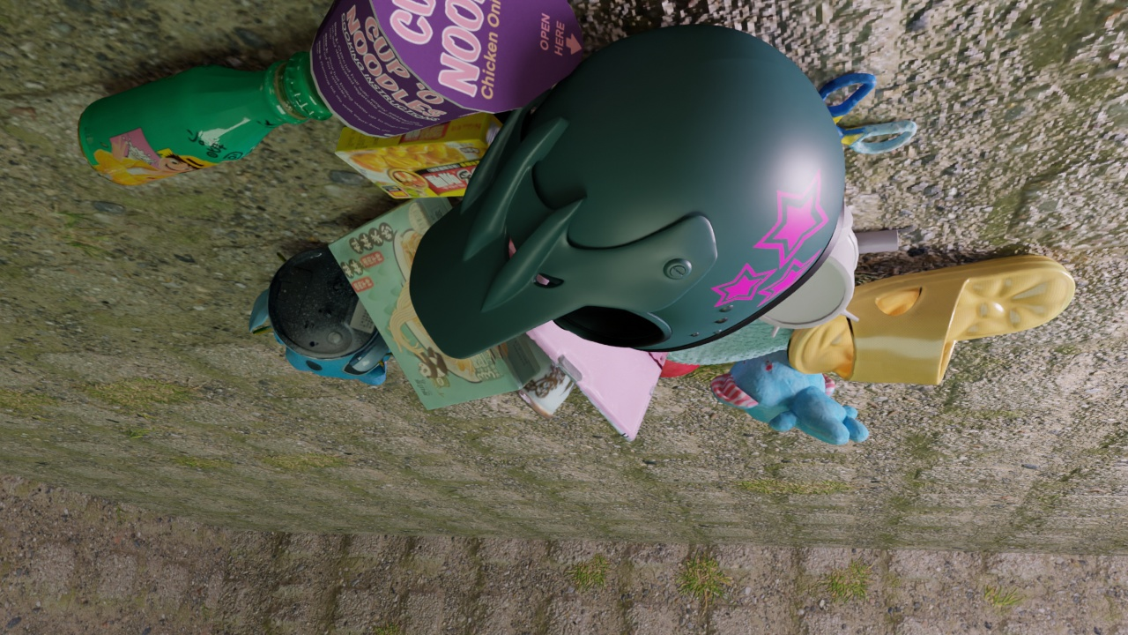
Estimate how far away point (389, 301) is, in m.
0.74
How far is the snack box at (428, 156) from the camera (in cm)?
62.3
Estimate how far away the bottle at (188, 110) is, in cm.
58.0
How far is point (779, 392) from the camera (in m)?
0.91
